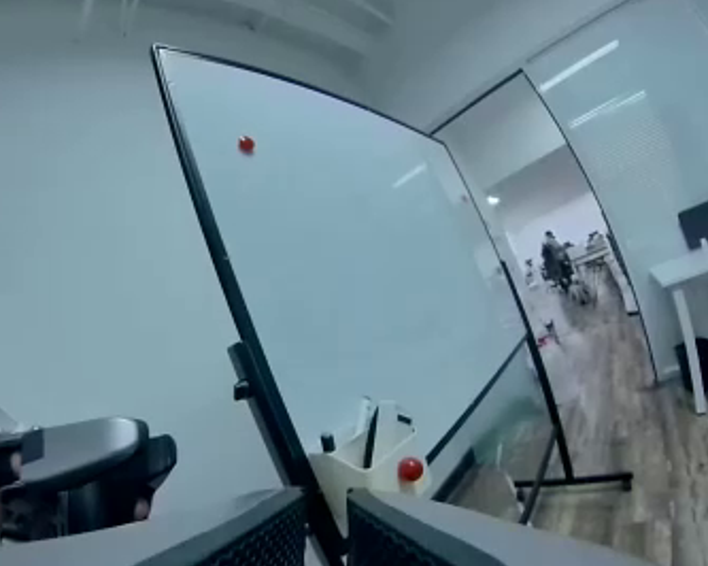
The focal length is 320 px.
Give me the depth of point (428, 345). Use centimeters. The camera is 68 cm from point (428, 345).
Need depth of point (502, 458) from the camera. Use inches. Point (502, 458) sits about 68 in away.
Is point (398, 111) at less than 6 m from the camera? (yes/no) Yes.
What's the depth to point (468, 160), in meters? Somewhere near 2.49 m.
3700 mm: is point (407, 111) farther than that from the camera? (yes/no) No.
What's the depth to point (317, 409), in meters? It's roughly 0.42 m from the lens.
